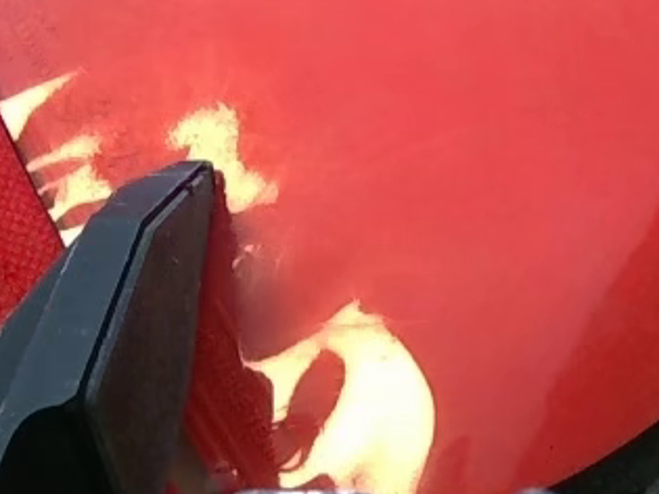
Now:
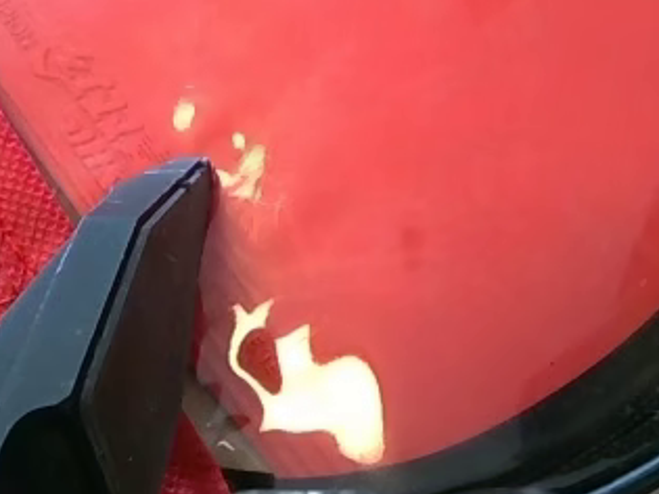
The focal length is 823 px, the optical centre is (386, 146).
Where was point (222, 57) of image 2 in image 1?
[240, 113]
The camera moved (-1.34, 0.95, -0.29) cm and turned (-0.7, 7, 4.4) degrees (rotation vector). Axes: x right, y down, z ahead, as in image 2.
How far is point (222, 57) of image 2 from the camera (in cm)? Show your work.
In image 1: (240, 113)
Lens distortion: small
Without the rotation = (240, 113) rotated by (0.7, -7, -4.4) degrees = (131, 117)
Disparity in x = 131 − 222 = -91 px
Pixels from centre = 131 − 386 = -255 px
Depth = (focal length × move right − pixels from centre × move ahead) / disparity = (823 × (-1.34) − (-255) × (-0.29)) / (-91) = (-1102.82 − 73.95) / (-91) = -1176.77 / (-91) = 12.9 cm
